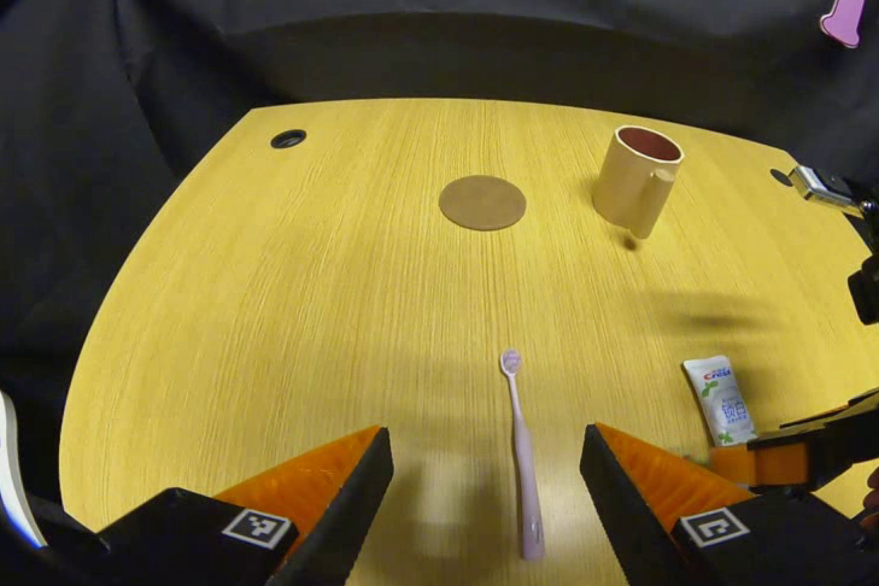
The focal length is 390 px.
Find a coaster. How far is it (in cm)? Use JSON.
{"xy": [482, 203], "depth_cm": 40.9}
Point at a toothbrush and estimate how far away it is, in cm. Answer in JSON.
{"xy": [531, 528], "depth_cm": 20.4}
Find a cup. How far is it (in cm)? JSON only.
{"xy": [644, 157], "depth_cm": 33.8}
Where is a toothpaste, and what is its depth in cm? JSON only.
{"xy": [708, 371], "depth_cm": 29.2}
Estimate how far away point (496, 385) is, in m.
0.28
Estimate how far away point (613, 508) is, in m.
0.10
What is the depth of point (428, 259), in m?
0.35
